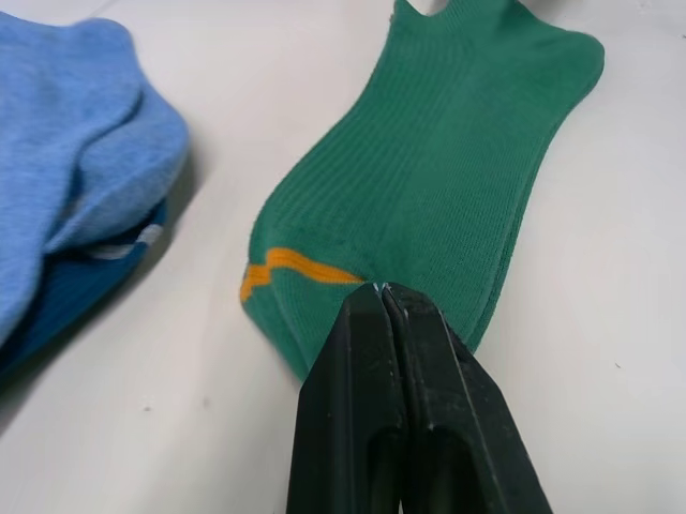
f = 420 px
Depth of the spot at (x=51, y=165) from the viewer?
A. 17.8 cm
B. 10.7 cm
A
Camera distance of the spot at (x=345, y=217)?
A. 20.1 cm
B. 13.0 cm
B
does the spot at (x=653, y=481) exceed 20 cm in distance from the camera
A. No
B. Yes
A
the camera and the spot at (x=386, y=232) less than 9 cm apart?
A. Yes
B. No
B
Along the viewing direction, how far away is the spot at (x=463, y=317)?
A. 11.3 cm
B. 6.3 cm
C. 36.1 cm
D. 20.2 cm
A
